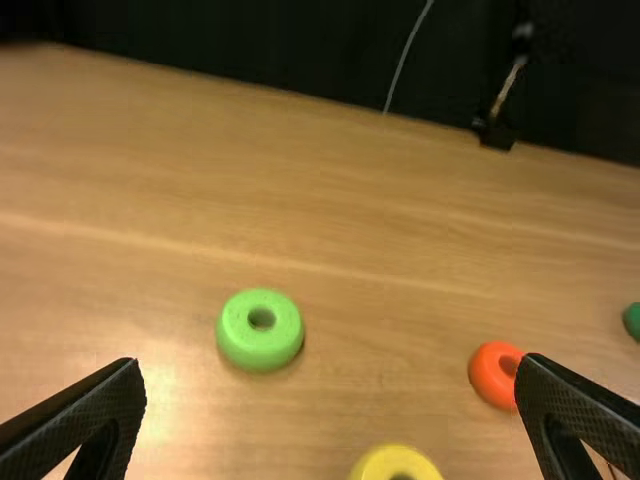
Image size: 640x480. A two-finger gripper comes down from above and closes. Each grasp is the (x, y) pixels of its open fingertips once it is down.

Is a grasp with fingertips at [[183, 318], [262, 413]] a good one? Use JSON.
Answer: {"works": false, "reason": "slips"}

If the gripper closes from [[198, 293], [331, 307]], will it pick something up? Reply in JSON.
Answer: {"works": false, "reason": "slips"}

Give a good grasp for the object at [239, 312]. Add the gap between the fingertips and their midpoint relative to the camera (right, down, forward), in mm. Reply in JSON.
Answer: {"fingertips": [[200, 328], [317, 343]], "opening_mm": 72, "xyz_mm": [-39, 60, 240]}

